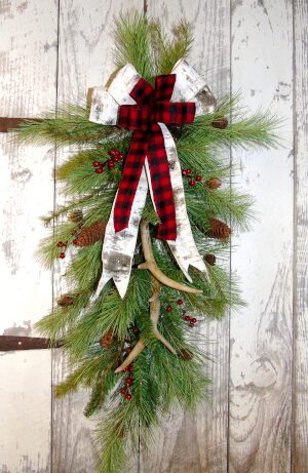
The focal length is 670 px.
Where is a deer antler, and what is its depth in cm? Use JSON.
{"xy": [155, 329], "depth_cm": 124.2}
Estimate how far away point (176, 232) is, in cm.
124.0
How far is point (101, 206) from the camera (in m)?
1.293
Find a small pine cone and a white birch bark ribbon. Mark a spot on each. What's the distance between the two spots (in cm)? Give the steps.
Small pine cone: pixel (91, 234), depth ≈ 124.6 cm
White birch bark ribbon: pixel (128, 236), depth ≈ 125.2 cm
Gap in the image plane ≈ 6.8 cm
Depth gap = 125.2 - 124.6 = 0.6 cm
Distance = √(gap in the image plane² + depth gap²) = √(6.8² + 0.6²) = 6.8 cm
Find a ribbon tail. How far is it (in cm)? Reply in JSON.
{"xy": [184, 228], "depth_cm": 124.9}
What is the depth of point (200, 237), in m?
1.324
